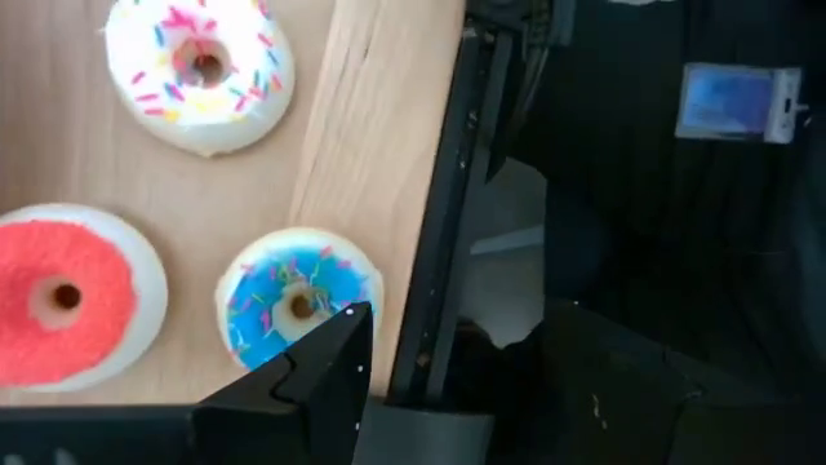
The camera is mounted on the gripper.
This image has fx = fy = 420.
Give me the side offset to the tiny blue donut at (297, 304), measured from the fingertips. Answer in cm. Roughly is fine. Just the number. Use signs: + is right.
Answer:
-5
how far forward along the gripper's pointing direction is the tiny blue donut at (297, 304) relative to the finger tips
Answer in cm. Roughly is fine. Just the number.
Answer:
2
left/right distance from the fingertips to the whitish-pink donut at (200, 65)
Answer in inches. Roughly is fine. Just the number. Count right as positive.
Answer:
-3
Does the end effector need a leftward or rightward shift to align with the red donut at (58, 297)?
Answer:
left
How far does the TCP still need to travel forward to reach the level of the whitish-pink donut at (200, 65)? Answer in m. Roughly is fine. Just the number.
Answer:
0.04
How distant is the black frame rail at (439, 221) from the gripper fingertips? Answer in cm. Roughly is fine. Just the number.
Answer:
6
